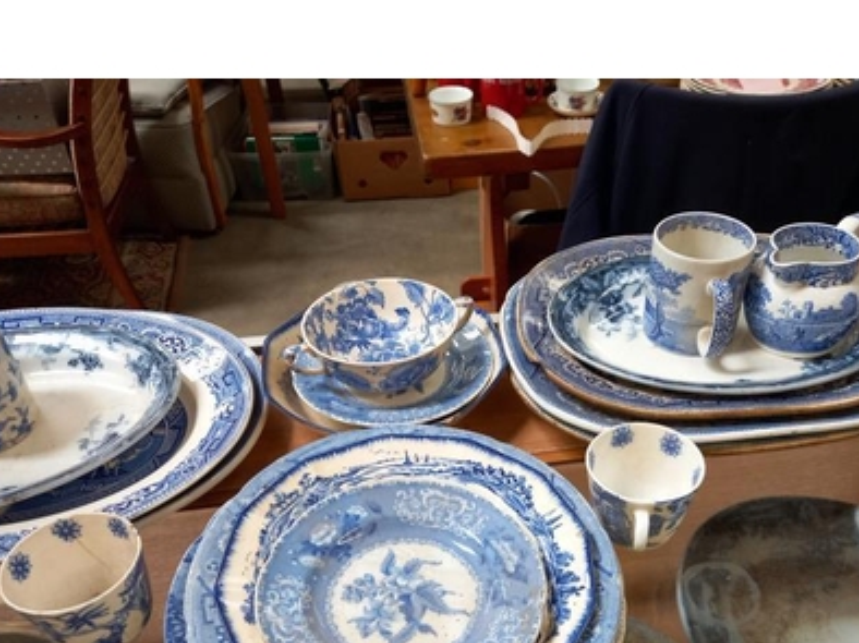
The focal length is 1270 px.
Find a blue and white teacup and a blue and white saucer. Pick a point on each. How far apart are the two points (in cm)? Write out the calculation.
Blue and white teacup: pixel (378, 334), depth ≈ 89.5 cm
Blue and white saucer: pixel (395, 408), depth ≈ 85.4 cm
Offset in the image plane ≈ 5.7 cm
Depth offset = 89.5 - 85.4 = 4.1 cm
Straight-line distance = √(offset in the image plane² + depth offset²) = √(5.7² + 4.1²) = 7.0 cm
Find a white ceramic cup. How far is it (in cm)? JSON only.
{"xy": [73, 585], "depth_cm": 74.3}
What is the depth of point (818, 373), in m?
0.840
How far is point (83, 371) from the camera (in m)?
0.871
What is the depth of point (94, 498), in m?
0.791
